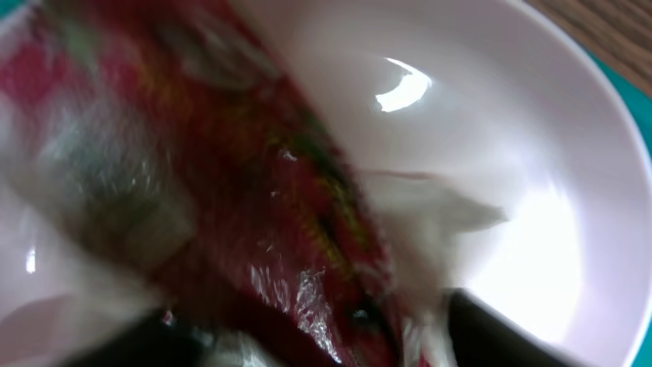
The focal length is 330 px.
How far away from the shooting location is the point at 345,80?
0.08 meters

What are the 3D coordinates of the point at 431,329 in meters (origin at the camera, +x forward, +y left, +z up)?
(0.102, -0.032, -0.045)

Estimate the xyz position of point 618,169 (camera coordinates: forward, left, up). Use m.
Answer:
(0.093, -0.083, 0.004)

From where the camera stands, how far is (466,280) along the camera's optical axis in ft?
0.33

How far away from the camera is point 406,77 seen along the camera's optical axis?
8.3 cm

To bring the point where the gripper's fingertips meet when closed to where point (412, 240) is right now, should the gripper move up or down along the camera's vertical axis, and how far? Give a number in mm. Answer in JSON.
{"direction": "up", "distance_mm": 18}

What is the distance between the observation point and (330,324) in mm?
86

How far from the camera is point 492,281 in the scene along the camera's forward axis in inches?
4.09

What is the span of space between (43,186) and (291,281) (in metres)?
0.07

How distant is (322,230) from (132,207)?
0.160 feet

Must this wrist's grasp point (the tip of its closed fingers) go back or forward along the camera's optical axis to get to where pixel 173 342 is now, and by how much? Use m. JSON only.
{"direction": "back", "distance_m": 0.026}

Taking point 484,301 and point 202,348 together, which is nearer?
point 202,348

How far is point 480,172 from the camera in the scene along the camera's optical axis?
91 mm

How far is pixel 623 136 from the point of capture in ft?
0.29

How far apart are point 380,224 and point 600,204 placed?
0.07 m

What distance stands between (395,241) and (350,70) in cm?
4.7

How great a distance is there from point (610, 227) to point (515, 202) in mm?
34

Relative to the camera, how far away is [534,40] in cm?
8.1

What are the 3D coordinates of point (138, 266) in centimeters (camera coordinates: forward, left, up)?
(8.8, 5.1, -2.2)

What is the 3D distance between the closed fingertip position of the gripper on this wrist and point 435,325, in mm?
37

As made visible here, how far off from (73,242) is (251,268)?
0.157 ft

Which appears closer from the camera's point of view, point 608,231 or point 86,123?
point 86,123

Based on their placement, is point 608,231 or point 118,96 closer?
point 118,96

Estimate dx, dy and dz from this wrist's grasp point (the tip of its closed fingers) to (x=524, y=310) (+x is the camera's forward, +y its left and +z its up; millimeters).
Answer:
(15, -67, -9)

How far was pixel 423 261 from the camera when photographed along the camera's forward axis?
0.316 ft
